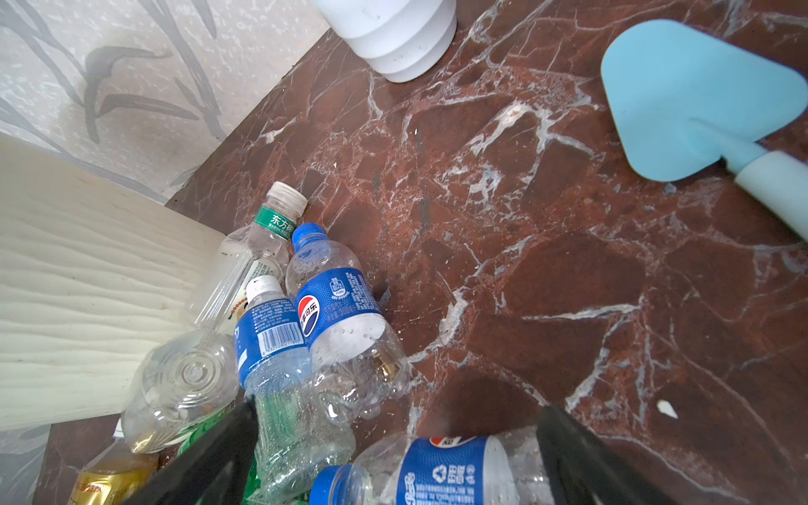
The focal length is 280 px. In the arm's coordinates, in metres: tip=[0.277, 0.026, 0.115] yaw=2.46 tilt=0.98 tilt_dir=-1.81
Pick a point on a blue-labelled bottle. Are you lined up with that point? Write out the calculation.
Blue-labelled bottle: pixel (441, 472)
Where the gripper would land, going straight down: (482, 398)
Gap right in the image ≈ -0.006 m
Gap up in the image ≈ -0.026 m
Image right, in the arm's axes = (cos(yaw), sin(yaw)) = (cos(2.46), sin(2.46)) = (-0.777, 0.630)
Image up, in the arm's axes = (-sin(yaw), cos(yaw)) = (-0.630, -0.777)
Move = gap right * image right + gap up * image up = -0.006 * (-0.777, 0.630) + (-0.026) * (-0.630, -0.777) = (0.021, 0.016) m
New position = tip + move = (0.277, 0.026) + (0.021, 0.016) = (0.298, 0.042) m
Length of the move = sqrt(0.021^2 + 0.016^2) = 0.026 m
Lined up (within 0.02 m)? 0.026 >= 0.02, so no
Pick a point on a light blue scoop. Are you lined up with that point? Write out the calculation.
Light blue scoop: pixel (690, 96)
Where the gripper would land, going straight down: (482, 398)
Gap right in the image ≈ 0.136 m
Gap up in the image ≈ 0.146 m
Image right, in the arm's axes = (cos(yaw), sin(yaw)) = (cos(2.46), sin(2.46)) = (-0.777, 0.630)
Image up, in the arm's axes = (-sin(yaw), cos(yaw)) = (-0.630, -0.777)
Move = gap right * image right + gap up * image up = 0.136 * (-0.777, 0.630) + 0.146 * (-0.630, -0.777) = (-0.198, -0.028) m
New position = tip + move = (0.277, 0.026) + (-0.198, -0.028) = (0.079, -0.002) m
Length of the move = sqrt((-0.198)^2 + (-0.028)^2) = 0.200 m
Lined up (within 0.02 m)? 0.200 >= 0.02, so no
